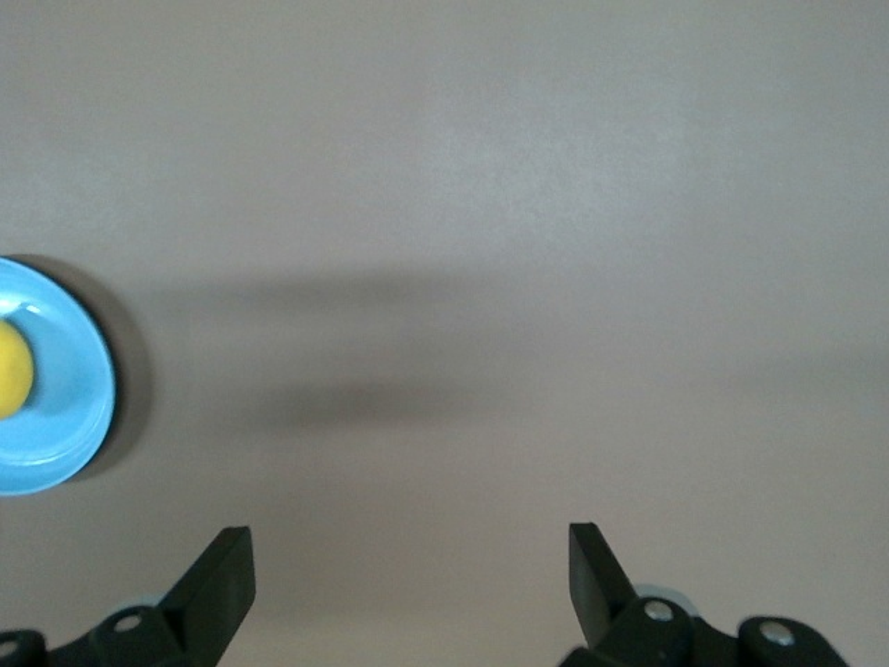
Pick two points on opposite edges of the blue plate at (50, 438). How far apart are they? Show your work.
Real size ≈ 16.4 cm
Opposite edges: (57, 285), (57, 482)
Apparent size = 482 - 285 = 197 px
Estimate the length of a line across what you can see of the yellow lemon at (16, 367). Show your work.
Real size ≈ 6.3 cm
Opposite edges: (16, 331), (16, 412)
Apparent size = 412 - 331 = 81 px
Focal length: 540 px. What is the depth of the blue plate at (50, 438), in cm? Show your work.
Distance = focal length × real size / apparent size = 540 × 16.4 / 197 = 45.0 cm
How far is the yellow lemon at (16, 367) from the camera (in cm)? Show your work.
Distance = focal length × real size / apparent size = 540 × 6.3 / 81 = 42.0 cm
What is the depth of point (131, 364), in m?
0.449
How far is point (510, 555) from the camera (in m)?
0.474
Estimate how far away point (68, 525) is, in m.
0.479
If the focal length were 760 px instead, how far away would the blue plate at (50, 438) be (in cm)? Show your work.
Distance = focal length × real size / apparent size = 760 × 16.4 / 197 = 63.3 cm
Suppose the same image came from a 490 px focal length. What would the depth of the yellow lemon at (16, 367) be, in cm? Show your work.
Distance = focal length × real size / apparent size = 490 × 6.3 / 81 = 38.1 cm
